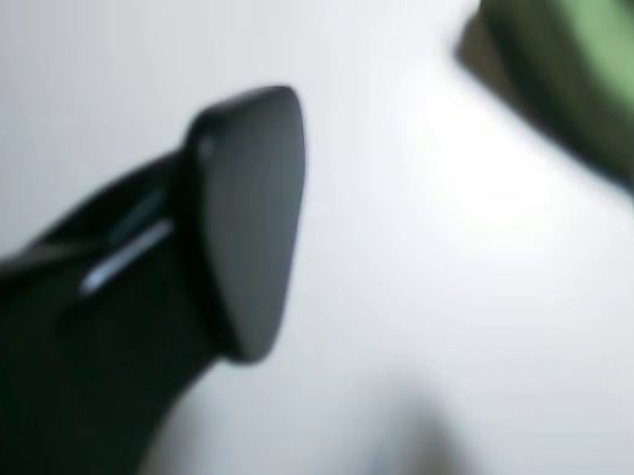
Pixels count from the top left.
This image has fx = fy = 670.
Point 82,20 is at a depth of 20 centimetres.
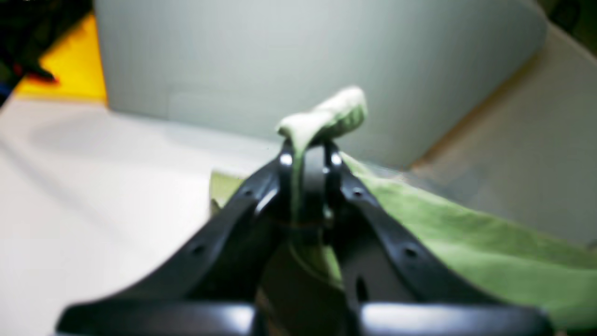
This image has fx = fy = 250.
Point 388,63 is at a depth of 47 centimetres.
